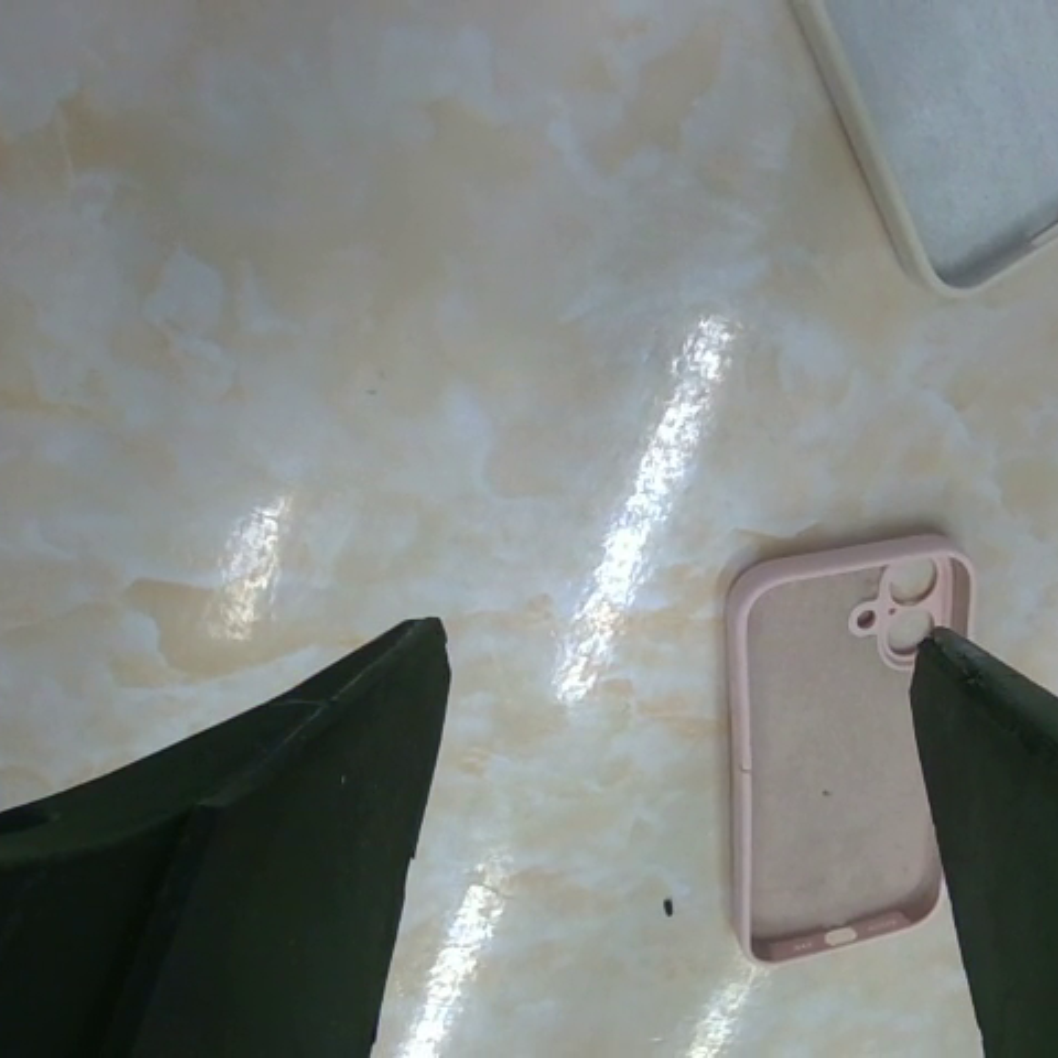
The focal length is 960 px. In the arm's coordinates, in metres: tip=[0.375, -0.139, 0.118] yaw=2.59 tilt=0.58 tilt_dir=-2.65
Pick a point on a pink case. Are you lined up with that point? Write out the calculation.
Pink case: pixel (834, 750)
Going straight down, the gripper lands at: (543, 463)
Error right in the image ≈ 0.091 m
Error up in the image ≈ -0.105 m
Image right, in the arm's axes = (cos(yaw), sin(yaw)) = (cos(2.59), sin(2.59)) = (-0.852, 0.524)
Image up, in the arm's axes = (-sin(yaw), cos(yaw)) = (-0.524, -0.852)
Move = error right × image right + error up × image up = 0.091 × (-0.852, 0.524) + (-0.105) × (-0.524, -0.852) = (-0.023, 0.137) m
Goal = tip + move = (0.375, -0.139) + (-0.023, 0.137) = (0.352, -0.002) m
Distance to move = √((-0.023)² + 0.137²) = 0.139 m
Lined up (within 0.02 m)? 0.139 ≥ 0.02, so no
